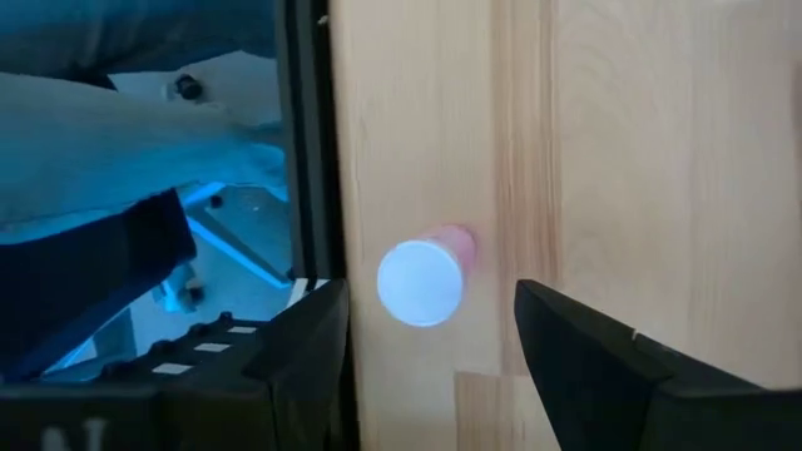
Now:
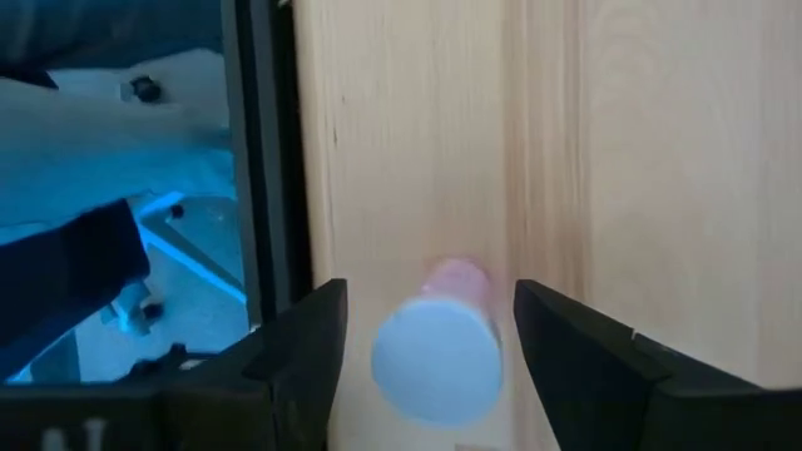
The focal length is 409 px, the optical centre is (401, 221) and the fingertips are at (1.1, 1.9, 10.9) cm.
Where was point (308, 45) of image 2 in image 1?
[341, 56]
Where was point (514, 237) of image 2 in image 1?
[501, 210]
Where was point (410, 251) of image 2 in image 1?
[419, 219]
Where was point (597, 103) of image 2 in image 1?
[565, 98]
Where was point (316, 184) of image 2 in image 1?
[347, 168]
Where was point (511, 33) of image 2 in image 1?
[498, 43]
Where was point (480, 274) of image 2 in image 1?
[469, 237]
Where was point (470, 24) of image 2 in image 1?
[466, 37]
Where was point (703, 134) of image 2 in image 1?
[648, 127]
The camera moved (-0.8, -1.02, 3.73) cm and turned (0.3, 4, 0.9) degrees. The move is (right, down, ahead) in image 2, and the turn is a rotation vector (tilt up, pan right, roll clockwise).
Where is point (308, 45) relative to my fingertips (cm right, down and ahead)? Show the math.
Same point in image 1: (341, 56)
Lens distortion: small, but the parallax is too slight for a reliable depth
Depth ≈ 14.6 cm
Right of the camera = (x - centre x) · depth / focal length = (308 - 401) · 14.6 / 409 = -3.3 cm
Down from the camera = (y - centre y) · depth / focal length = (45 - 221) · 14.6 / 409 = -6.3 cm
Offset = (right, down, depth) - fingertips = (-3.3, -6.3, 14.6) - (1.1, 1.9, 10.9) = (-4.4, -8.2, 3.7) cm
Between the fingers? no
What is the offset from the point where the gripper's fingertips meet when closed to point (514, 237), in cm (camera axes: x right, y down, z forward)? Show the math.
Same point in image 1: (501, 210)
Lens distortion: small
Corrected for the turn = (501, 210) rotated by (-0.3, -4, -0.9) degrees = (471, 211)
Shift in x = 471 - 514 = -43 px
Pixels from centre = 471 - 401 = 70 px
Depth = (focal length · move right - pixels from centre · move ahead) / shift = (409 · (-0.8) - 70 · 3.73) / (-43) = (-327.2 - 261.1) / (-43) = -588.3 / (-43) = 13.7 cm
Right of the camera = (x - centre x) · depth / focal length = (514 - 401) · 13.7 / 409 = 3.8 cm
Down from the camera = (y - centre y) · depth / focal length = (237 - 221) · 13.7 / 409 = 0.5 cm
Offset = (right, down, depth) - fingertips = (3.8, 0.5, 13.7) - (1.1, 1.9, 10.9) = (2.7, -1.4, 2.8) cm
Between the fingers? no
